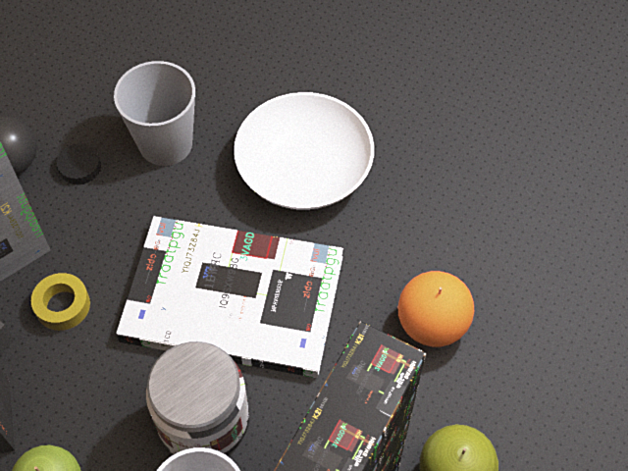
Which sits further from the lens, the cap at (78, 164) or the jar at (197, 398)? The cap, by depth.
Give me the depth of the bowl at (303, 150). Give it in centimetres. 113 cm.
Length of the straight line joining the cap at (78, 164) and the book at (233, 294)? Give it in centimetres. 24 cm or so.
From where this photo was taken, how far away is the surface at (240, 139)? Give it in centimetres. It's about 109 cm away.
